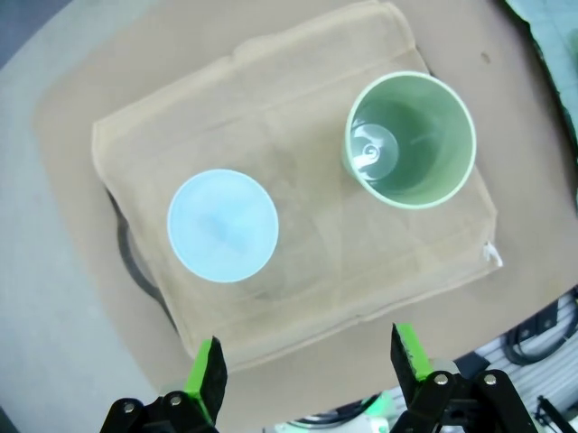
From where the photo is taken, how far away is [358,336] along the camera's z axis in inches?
15.48

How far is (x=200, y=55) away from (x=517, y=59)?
1.398 ft

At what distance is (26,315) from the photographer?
1.235ft

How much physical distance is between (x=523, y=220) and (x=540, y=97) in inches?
7.25

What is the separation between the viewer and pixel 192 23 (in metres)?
0.325

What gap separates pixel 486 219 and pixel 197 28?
0.420 meters

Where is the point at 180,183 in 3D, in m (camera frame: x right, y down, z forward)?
(-0.114, -0.044, 0.347)

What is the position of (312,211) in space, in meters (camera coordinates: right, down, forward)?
(0.031, -0.013, 0.354)

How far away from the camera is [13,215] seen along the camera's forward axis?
351 mm

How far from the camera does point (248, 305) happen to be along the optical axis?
1.200 ft

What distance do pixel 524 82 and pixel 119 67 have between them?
536 millimetres

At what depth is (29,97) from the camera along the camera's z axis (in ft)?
1.073

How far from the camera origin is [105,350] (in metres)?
0.385

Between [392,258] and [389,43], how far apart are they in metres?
0.249

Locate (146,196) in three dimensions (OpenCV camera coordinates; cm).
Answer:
(-15.5, -3.1, 35.1)

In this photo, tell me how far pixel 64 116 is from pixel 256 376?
0.419 m

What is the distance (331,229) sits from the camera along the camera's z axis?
0.359m

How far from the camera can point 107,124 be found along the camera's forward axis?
1.096ft
